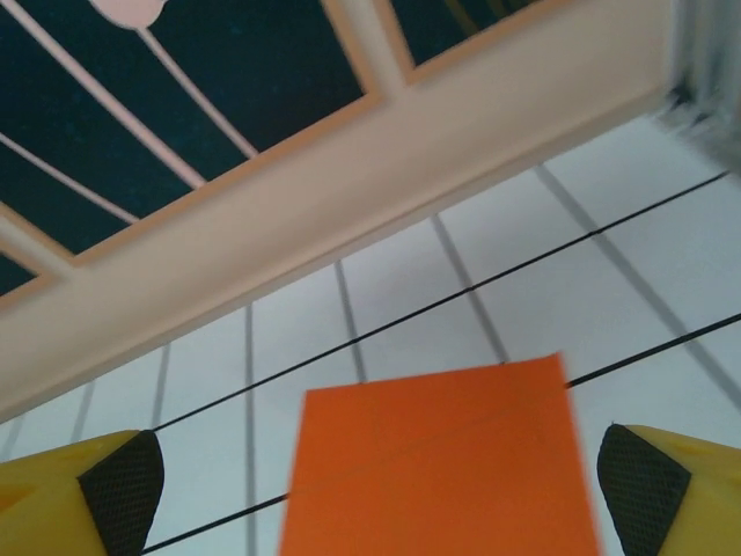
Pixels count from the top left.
What's the planar correction from the current tool axis to the thin orange-red paper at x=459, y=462? [millimeters] Roughly is fine. Digits only. Count left and down as positive. [-52, 150]
